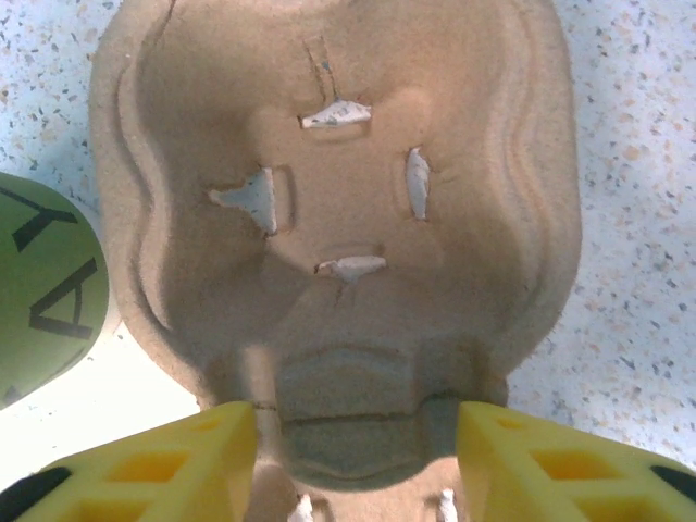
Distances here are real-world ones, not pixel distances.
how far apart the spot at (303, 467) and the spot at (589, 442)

6 centimetres

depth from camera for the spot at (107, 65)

9 centimetres

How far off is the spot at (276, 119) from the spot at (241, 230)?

4 centimetres

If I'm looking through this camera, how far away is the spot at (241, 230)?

12 centimetres

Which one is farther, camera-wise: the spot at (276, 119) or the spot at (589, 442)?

the spot at (276, 119)

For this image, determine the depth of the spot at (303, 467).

9 centimetres

